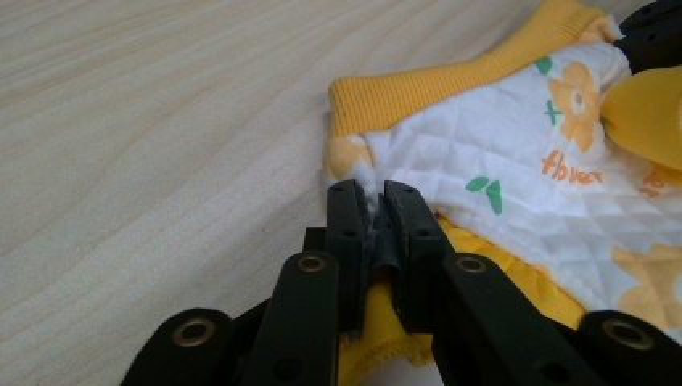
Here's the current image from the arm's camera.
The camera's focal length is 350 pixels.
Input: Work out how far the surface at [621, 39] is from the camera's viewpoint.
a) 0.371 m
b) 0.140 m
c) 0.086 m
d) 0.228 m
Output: b
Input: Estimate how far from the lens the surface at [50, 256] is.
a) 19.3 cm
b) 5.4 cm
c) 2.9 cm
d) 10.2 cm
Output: d
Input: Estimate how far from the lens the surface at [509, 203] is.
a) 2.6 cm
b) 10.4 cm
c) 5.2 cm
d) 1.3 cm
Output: b
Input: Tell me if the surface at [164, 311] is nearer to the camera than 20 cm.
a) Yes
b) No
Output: a
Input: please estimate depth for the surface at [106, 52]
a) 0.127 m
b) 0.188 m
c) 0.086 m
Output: a
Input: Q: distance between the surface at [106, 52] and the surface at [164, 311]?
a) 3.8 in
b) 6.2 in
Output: a
